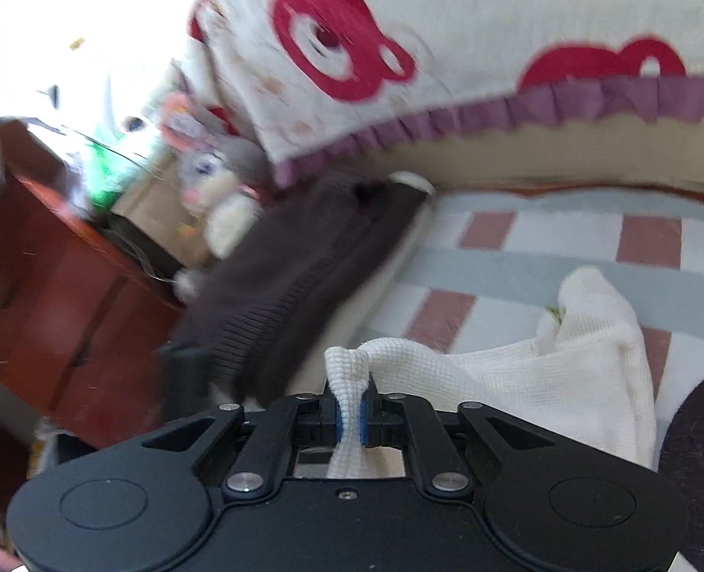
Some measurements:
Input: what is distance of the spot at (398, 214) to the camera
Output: 420 millimetres
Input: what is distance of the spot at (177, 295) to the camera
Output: 681 millimetres
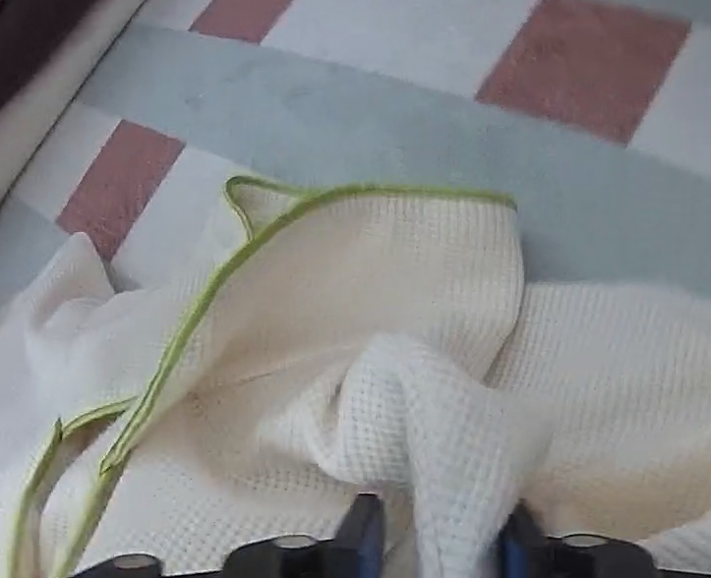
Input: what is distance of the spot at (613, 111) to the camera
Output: 254 millimetres
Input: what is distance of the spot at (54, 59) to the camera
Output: 418 millimetres
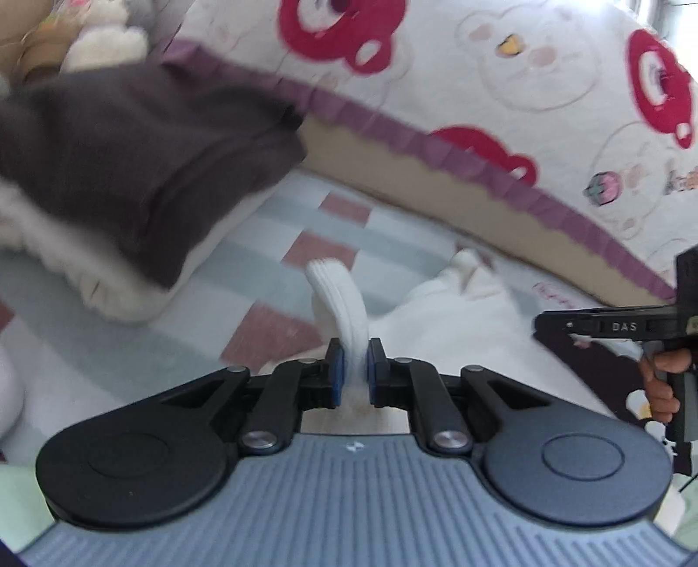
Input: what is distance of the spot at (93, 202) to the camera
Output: 136 millimetres
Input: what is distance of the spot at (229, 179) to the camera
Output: 232 millimetres
